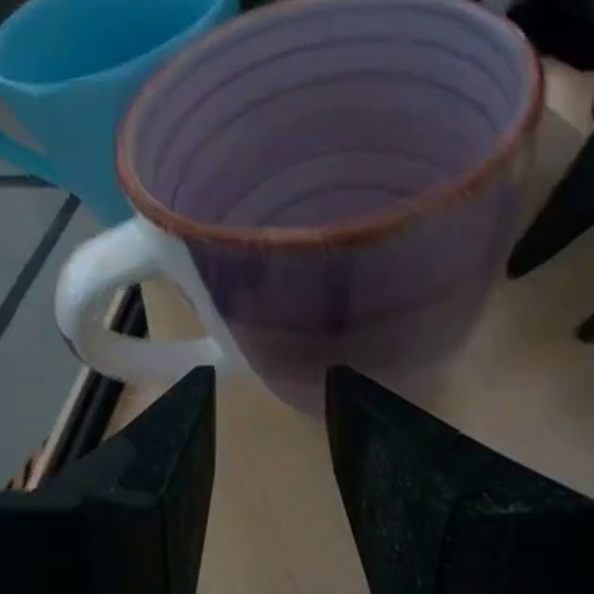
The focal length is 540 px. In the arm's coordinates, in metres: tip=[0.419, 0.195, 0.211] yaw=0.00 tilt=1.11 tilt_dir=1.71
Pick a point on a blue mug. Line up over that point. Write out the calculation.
Blue mug: pixel (75, 55)
Spot straight below the gripper: (323, 497)
Offset right in the picture: about -0.070 m
Offset up in the picture: about 0.160 m
Picture right, in the arm's axes = (cos(yaw), sin(yaw)) = (cos(0.00), sin(0.00)) = (1.000, 0.000)
Picture up, in the arm's axes = (-sin(yaw), cos(yaw)) = (0.000, 1.000)
Move = offset right * picture right + offset up * picture up = -0.070 * (1.000, 0.000) + 0.160 * (0.000, 1.000) = (-0.070, 0.160) m
Goal = tip + move = (0.419, 0.195) + (-0.070, 0.160) = (0.349, 0.355) m
Length of the move = sqrt((-0.070)^2 + 0.160^2) = 0.175 m
Lined up to begin with (within 0.02 m)? 0.175 >= 0.02, so no
